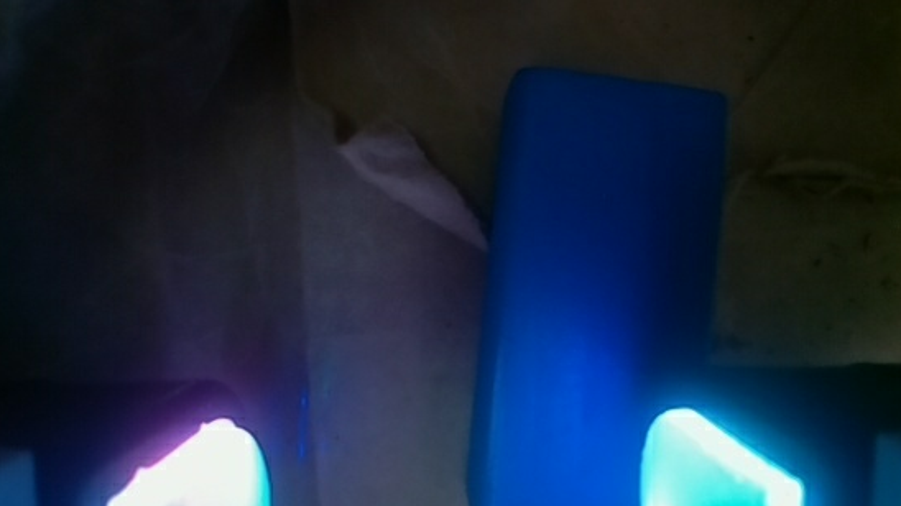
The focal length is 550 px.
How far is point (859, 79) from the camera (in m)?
0.090
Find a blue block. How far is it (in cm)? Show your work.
Pixel: (607, 216)
Edge pixels: (488, 299), (710, 321)
Span in the image = sqrt((710 - 488)^2 + (321 - 299)^2) = 223 px
Real span ≈ 3.0 cm
Depth = focal length * real span / span in the image = 550 * 3.0 / 223 = 7.4 cm
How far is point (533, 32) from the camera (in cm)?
9.2
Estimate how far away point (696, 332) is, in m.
0.071
